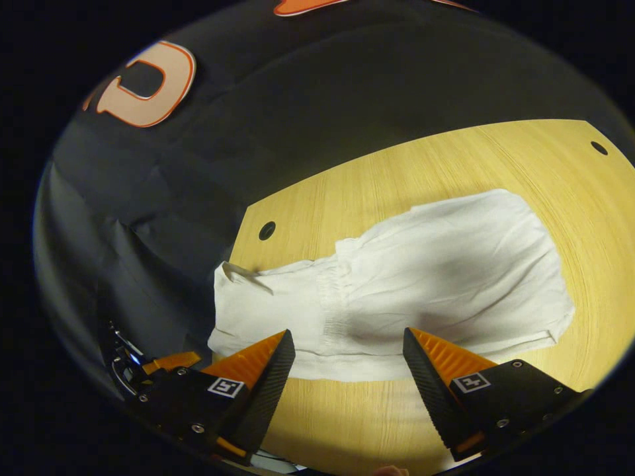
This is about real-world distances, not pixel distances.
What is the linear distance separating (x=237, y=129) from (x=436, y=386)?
49.9 centimetres

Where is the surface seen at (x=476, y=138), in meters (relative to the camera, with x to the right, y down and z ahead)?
(0.329, -0.249, 0.309)

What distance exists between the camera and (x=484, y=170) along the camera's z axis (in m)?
0.27

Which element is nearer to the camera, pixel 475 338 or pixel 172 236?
pixel 475 338

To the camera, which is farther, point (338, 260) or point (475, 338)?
point (338, 260)

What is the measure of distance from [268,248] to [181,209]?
31.0 cm

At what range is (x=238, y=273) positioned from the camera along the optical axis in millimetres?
472

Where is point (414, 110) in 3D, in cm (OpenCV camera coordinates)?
(18.6, -30.1, 32.4)

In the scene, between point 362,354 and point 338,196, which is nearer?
point 362,354

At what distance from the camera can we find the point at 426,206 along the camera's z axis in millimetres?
281

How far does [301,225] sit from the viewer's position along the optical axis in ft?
1.55

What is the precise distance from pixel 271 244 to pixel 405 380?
16.62 inches

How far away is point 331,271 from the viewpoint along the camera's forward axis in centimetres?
29.7

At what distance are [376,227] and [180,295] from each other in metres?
0.92

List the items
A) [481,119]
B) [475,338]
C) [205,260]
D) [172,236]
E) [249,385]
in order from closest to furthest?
[249,385], [475,338], [481,119], [172,236], [205,260]

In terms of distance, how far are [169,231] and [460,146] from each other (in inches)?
33.20

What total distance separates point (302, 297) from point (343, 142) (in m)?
0.37

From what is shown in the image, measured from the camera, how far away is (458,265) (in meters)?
0.20

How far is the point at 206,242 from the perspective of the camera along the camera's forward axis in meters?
0.68

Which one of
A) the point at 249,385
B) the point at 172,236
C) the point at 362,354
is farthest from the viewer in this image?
the point at 172,236

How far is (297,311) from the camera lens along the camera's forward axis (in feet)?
1.09

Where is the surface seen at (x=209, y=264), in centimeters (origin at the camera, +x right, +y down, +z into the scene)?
(-44.5, 11.6, 78.1)

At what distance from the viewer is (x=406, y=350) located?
0.12 m
